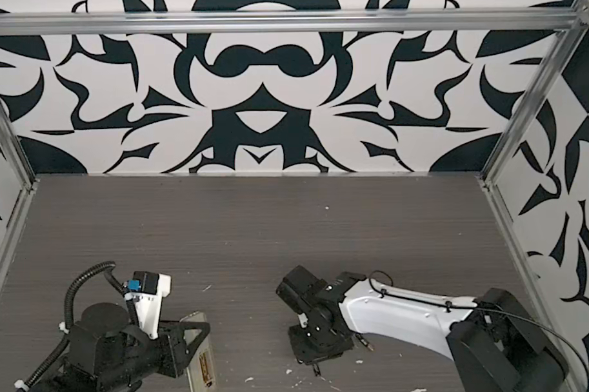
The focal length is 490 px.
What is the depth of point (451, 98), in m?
1.113
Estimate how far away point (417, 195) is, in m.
1.232
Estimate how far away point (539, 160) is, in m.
1.091
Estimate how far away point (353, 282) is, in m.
0.689
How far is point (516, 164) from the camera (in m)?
1.181
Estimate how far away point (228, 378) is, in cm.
90.2
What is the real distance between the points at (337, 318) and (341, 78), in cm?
60.6
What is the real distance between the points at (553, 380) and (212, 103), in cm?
84.3
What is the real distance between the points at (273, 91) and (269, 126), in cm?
9.3
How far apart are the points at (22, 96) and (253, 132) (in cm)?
52.7
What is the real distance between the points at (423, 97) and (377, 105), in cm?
10.3
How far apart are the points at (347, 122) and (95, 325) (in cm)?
81.3
